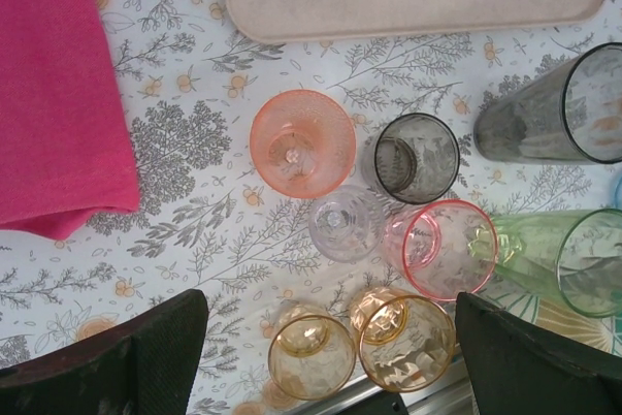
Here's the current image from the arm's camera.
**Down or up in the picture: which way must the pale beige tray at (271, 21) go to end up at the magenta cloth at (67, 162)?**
Down.

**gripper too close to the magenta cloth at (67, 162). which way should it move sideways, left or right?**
Right.

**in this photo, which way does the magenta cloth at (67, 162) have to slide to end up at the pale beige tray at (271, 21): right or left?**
Right.

